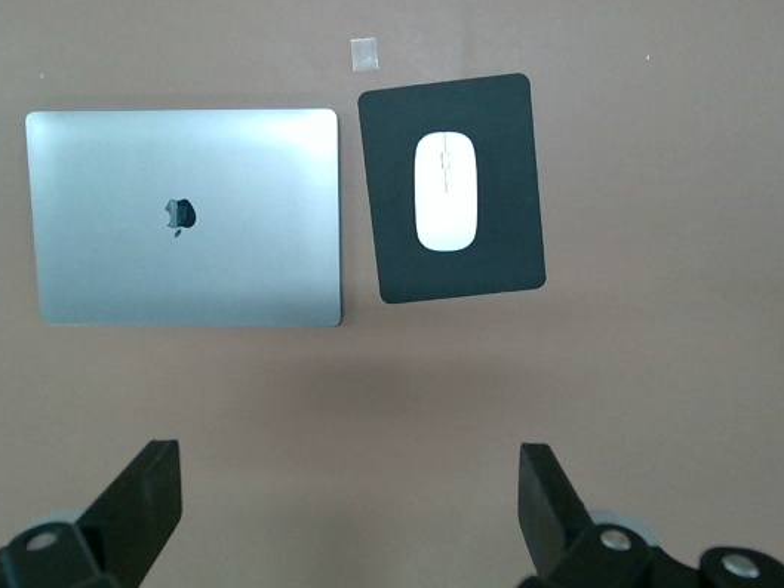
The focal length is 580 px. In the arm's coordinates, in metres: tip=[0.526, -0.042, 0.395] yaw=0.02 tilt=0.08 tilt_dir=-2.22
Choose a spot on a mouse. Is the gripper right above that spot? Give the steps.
Mouse: pixel (446, 166)
Spot straight below the gripper: (396, 241)
Gap right in the picture ≈ 0.049 m
Gap up in the picture ≈ 0.072 m
Picture right, in the arm's axes = (cos(yaw), sin(yaw)) = (cos(0.02), sin(0.02)) = (1.000, 0.020)
Picture up, in the arm's axes = (-sin(yaw), cos(yaw)) = (-0.020, 1.000)
Move = gap right * picture right + gap up * picture up = 0.049 * (1.000, 0.020) + 0.072 * (-0.020, 1.000) = (0.048, 0.073) m
Goal = tip + move = (0.526, -0.042) + (0.048, 0.073) = (0.574, 0.031) m
Distance to move = sqrt(0.048^2 + 0.073^2) = 0.087 m
Lined up (within 0.02 m)? 0.087 >= 0.02, so no
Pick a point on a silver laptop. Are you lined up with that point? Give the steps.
Silver laptop: pixel (183, 218)
Spot straight below the gripper: (396, 241)
Gap right in the picture ≈ -0.205 m
Gap up in the picture ≈ 0.027 m
Picture right, in the arm's axes = (cos(yaw), sin(yaw)) = (cos(0.02), sin(0.02)) = (1.000, 0.020)
Picture up, in the arm's axes = (-sin(yaw), cos(yaw)) = (-0.020, 1.000)
Move = gap right * picture right + gap up * picture up = -0.205 * (1.000, 0.020) + 0.027 * (-0.020, 1.000) = (-0.206, 0.023) m
Goal = tip + move = (0.526, -0.042) + (-0.206, 0.023) = (0.320, -0.019) m
Distance to move = sqrt((-0.206)^2 + 0.023^2) = 0.207 m
Lined up (within 0.02 m)? 0.207 >= 0.02, so no
